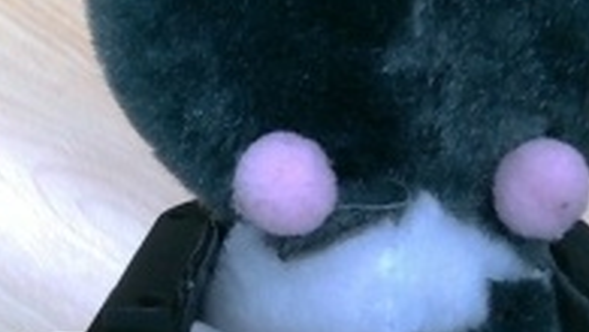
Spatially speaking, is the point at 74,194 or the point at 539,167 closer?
the point at 539,167

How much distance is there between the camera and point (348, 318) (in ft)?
0.235

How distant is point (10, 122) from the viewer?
257 millimetres

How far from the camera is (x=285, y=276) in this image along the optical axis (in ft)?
0.251

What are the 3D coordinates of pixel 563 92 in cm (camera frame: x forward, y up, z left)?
(7.3, 0.8, -3.0)

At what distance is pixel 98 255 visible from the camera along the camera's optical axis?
0.827 feet

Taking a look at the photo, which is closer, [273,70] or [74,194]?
[273,70]

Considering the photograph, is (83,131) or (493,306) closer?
(493,306)

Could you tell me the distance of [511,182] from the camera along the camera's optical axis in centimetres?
7.3

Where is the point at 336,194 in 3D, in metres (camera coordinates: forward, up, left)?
(0.075, -0.003, -0.005)

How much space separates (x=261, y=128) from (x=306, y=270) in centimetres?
1.7

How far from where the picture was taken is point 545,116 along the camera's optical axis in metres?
0.074

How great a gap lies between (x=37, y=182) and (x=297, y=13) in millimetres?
211

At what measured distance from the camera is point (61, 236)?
0.253m

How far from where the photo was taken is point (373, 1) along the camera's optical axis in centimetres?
6.9

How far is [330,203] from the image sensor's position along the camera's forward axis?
0.073 meters

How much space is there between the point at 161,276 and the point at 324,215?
0.024 m

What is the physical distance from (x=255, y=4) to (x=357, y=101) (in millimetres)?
15

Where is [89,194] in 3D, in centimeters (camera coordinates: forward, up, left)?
(25.3, -1.1, 7.9)

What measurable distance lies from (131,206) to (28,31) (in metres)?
0.078

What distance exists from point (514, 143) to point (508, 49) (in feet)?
0.035
